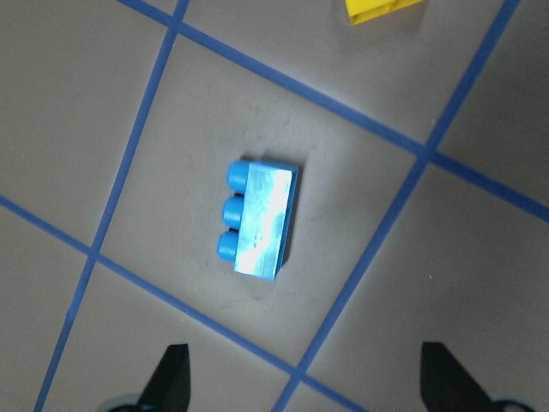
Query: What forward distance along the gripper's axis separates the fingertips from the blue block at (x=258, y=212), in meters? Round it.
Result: 0.16 meters
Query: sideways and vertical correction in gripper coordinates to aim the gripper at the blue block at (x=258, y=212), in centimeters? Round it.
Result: left 3 centimeters / up 4 centimeters
